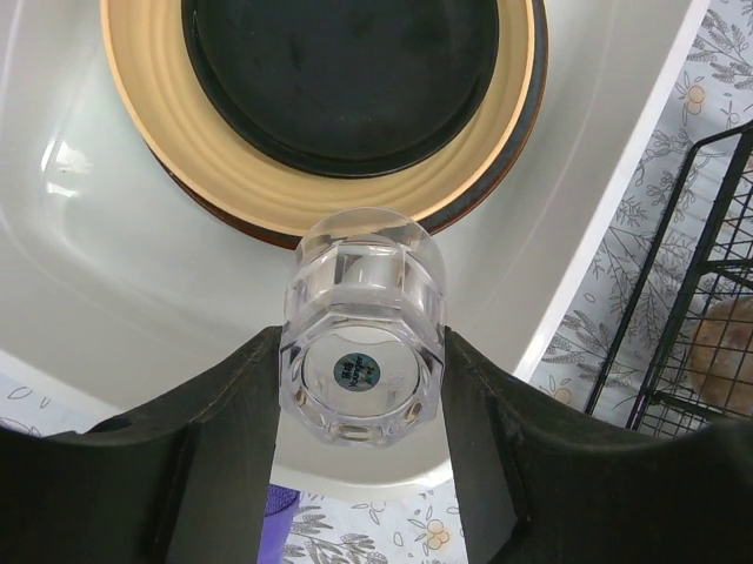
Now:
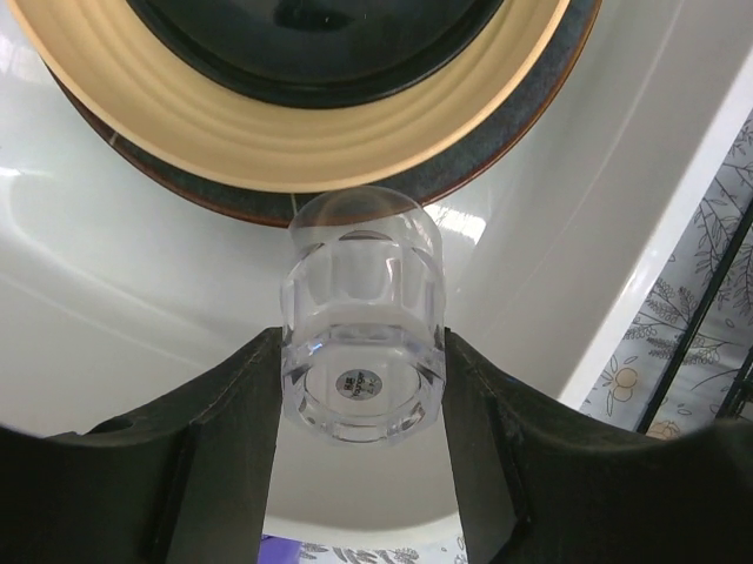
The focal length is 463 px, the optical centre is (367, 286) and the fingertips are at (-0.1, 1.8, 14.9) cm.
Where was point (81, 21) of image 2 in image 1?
[157, 95]
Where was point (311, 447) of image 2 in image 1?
[307, 441]
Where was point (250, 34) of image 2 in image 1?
[283, 120]
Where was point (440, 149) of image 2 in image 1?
[423, 216]
